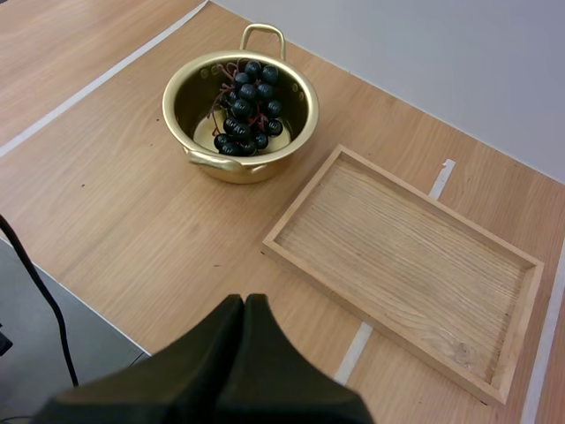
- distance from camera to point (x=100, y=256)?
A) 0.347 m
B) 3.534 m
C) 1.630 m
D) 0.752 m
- A)
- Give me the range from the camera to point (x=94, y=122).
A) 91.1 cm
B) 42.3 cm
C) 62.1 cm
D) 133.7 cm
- B)
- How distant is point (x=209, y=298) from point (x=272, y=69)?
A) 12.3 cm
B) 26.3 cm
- B)
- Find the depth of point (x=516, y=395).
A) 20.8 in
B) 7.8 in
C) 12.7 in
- C)
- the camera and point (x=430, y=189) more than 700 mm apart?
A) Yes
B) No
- B)
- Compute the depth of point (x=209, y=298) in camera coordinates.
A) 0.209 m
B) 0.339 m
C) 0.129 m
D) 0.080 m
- B)
